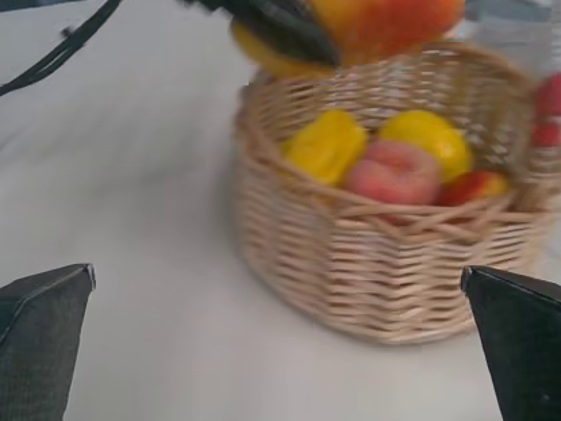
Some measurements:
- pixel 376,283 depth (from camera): 28.0 centimeters
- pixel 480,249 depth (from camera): 26.4 centimeters
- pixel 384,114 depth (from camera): 43.0 centimeters
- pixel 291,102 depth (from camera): 38.7 centimeters
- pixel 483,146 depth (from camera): 40.9 centimeters
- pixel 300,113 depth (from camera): 40.0 centimeters
